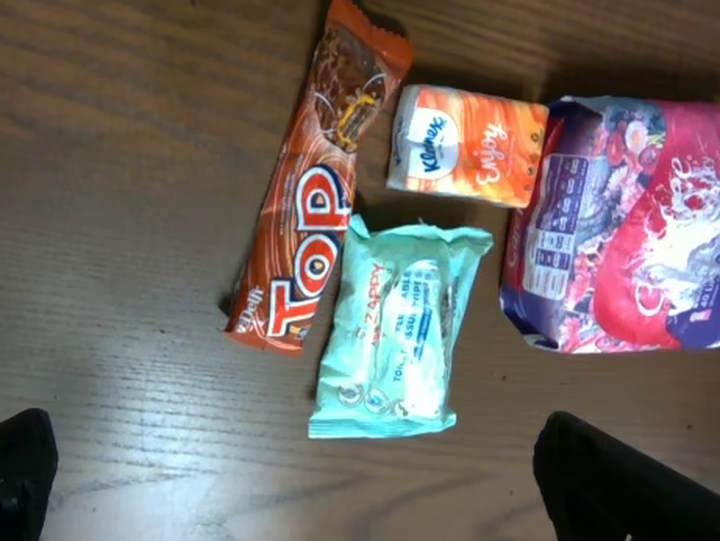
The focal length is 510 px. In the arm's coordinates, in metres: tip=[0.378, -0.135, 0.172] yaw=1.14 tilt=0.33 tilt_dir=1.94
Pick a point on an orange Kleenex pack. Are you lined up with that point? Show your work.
Orange Kleenex pack: pixel (467, 135)
Going straight down, the gripper lands at: (210, 250)
Gap right in the picture ≈ 0.122 m
Gap up in the picture ≈ 0.060 m
Picture right, in the arm's axes = (cos(yaw), sin(yaw)) = (cos(1.14), sin(1.14)) = (0.418, 0.909)
Picture up, in the arm's axes = (-sin(yaw), cos(yaw)) = (-0.909, 0.418)
Move = gap right · picture right + gap up · picture up = 0.122 · (0.418, 0.909) + 0.060 · (-0.909, 0.418) = (-0.004, 0.136) m
New position = tip + move = (0.378, -0.135) + (-0.004, 0.136) = (0.374, 0.001) m
Distance to move = √((-0.004)² + 0.136²) = 0.136 m
Lined up (within 0.02 m)? 0.136 ≥ 0.02, so no
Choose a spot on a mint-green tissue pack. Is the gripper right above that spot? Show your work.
Mint-green tissue pack: pixel (408, 266)
Going straight down, the gripper lands at: (210, 250)
Gap right in the picture ≈ 0.095 m
Gap up in the picture ≈ -0.004 m
Picture right, in the arm's axes = (cos(yaw), sin(yaw)) = (cos(1.14), sin(1.14)) = (0.418, 0.909)
Picture up, in the arm's axes = (-sin(yaw), cos(yaw)) = (-0.909, 0.418)
Move = gap right · picture right + gap up · picture up = 0.095 · (0.418, 0.909) + (-0.004) · (-0.909, 0.418) = (0.043, 0.085) m
New position = tip + move = (0.378, -0.135) + (0.043, 0.085) = (0.421, -0.050) m
Distance to move = √(0.043² + 0.085²) = 0.095 m
Lined up (within 0.02 m)? 0.095 ≥ 0.02, so no
